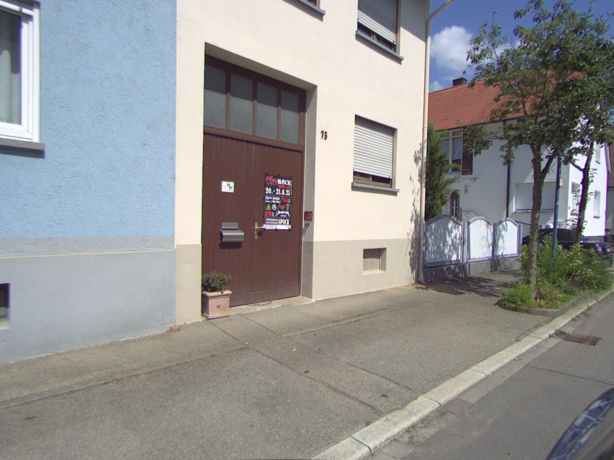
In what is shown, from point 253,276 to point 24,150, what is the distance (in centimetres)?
335

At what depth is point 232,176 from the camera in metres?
5.53

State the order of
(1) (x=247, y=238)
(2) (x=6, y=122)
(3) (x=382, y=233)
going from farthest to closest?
1. (3) (x=382, y=233)
2. (1) (x=247, y=238)
3. (2) (x=6, y=122)

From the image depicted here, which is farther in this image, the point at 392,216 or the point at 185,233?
the point at 392,216

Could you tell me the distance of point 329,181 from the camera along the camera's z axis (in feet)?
21.9

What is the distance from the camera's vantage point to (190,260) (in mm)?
4786

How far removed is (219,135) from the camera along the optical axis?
5.35 meters

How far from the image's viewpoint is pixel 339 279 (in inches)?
273

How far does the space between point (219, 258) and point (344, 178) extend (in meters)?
2.81

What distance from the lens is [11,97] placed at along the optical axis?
3.58 metres

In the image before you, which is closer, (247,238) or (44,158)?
(44,158)

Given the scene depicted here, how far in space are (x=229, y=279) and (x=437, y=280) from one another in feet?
19.2

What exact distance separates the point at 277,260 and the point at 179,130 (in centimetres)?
260

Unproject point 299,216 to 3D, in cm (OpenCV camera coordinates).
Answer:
(-14, -23, 659)

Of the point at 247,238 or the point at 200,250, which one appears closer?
the point at 200,250

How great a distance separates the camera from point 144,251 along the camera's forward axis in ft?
14.1

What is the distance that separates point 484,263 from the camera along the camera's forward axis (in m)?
11.3

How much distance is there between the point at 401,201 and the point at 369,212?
1.20 meters

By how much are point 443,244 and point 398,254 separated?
7.04ft

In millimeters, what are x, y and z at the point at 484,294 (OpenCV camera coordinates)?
(3650, 1268, 8078)

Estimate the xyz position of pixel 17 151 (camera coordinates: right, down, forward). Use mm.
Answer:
(-2742, -719, 3454)

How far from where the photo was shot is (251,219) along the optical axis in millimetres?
5833

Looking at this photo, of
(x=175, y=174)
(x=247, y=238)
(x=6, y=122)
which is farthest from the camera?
(x=247, y=238)
